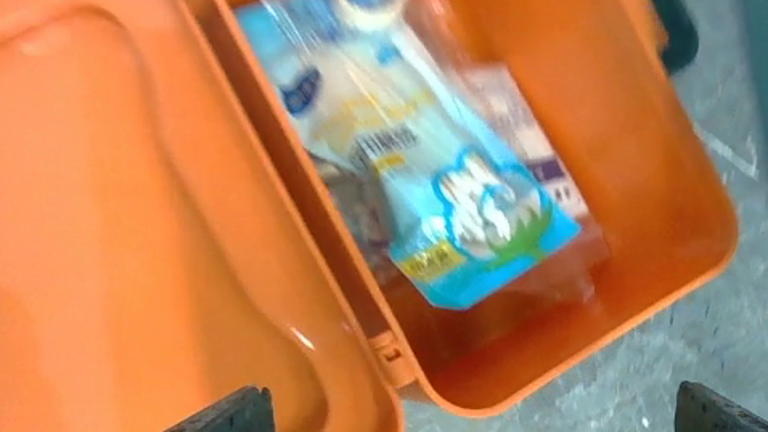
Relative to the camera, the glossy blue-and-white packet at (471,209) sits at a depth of 31.1 cm.
